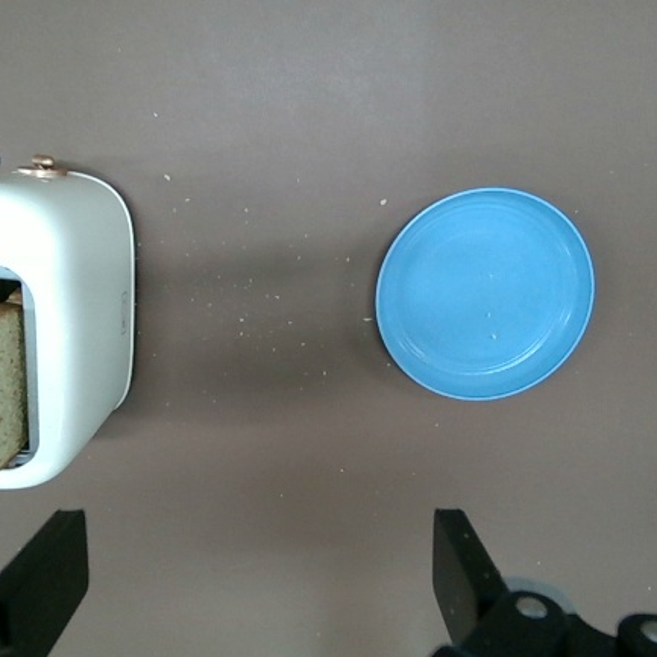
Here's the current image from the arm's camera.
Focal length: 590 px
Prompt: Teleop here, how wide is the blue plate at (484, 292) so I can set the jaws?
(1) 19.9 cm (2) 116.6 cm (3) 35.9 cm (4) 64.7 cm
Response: 1

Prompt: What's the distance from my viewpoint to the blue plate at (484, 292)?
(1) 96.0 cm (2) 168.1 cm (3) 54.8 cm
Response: 3

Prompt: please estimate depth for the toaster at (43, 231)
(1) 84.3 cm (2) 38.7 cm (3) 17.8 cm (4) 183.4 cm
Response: 2

